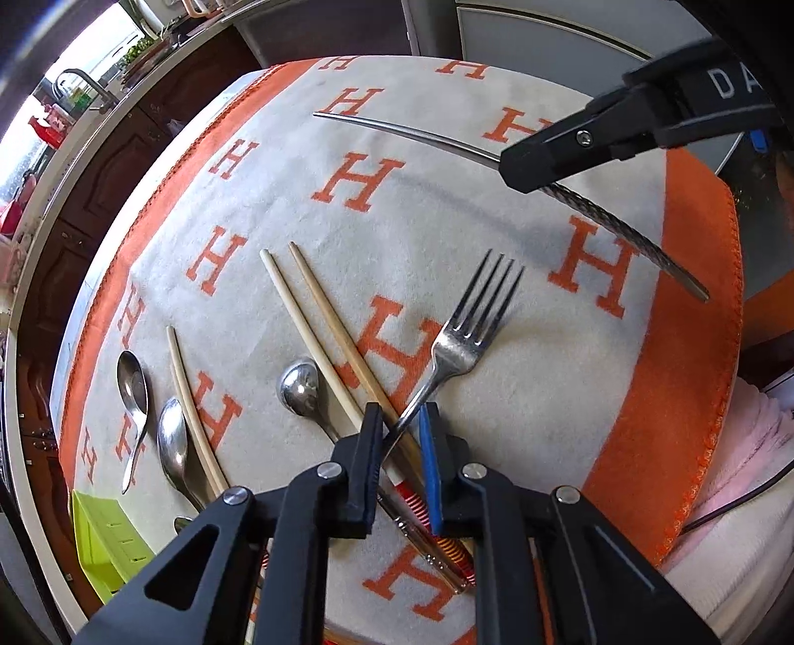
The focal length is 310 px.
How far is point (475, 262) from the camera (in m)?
0.14
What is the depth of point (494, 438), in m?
0.12
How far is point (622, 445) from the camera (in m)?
0.10
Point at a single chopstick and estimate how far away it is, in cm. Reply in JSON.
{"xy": [191, 407], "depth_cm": 15.4}
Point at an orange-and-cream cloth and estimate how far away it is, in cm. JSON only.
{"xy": [447, 209], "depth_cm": 15.4}
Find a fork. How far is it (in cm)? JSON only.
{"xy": [467, 338], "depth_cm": 13.4}
